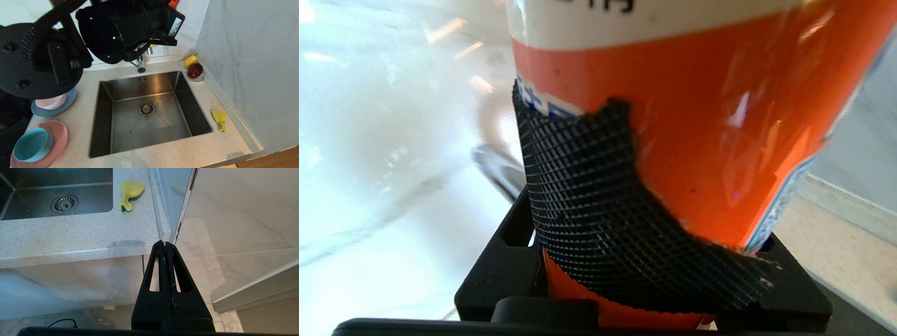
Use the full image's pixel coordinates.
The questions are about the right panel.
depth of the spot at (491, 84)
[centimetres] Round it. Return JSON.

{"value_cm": 38}

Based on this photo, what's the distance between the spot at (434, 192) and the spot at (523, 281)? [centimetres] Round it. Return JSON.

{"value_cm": 38}

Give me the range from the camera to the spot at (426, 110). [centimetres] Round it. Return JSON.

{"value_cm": 35}

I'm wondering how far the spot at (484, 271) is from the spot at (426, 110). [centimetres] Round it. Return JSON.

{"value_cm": 33}

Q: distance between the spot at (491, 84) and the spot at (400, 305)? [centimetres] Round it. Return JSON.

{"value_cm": 36}

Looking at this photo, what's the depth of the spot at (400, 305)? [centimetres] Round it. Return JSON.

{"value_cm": 45}

